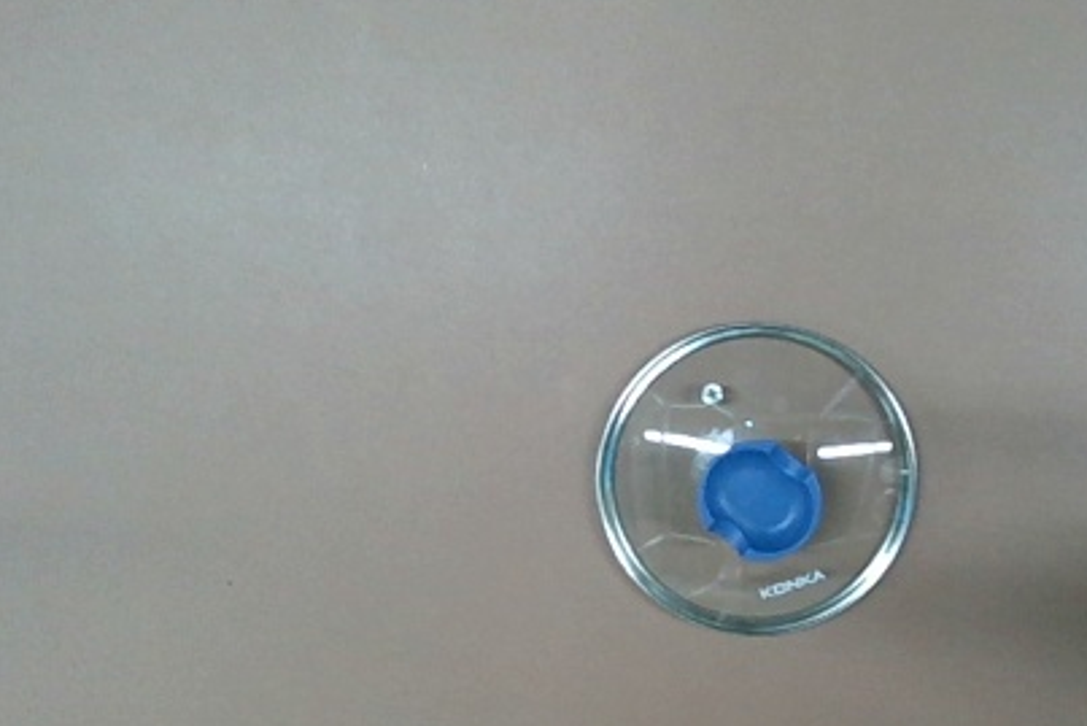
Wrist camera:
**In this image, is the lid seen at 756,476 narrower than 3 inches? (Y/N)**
N

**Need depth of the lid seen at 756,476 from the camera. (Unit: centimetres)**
52.4 centimetres

